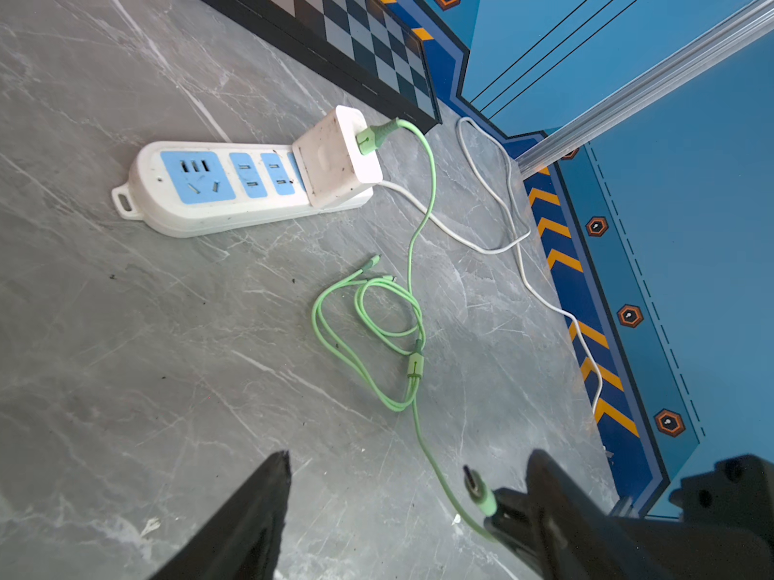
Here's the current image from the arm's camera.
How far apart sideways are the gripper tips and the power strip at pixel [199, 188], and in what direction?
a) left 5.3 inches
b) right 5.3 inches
a)

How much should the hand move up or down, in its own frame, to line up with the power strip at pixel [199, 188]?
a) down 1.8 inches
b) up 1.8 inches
b)

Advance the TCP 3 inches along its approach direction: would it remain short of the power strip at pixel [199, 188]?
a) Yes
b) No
a)

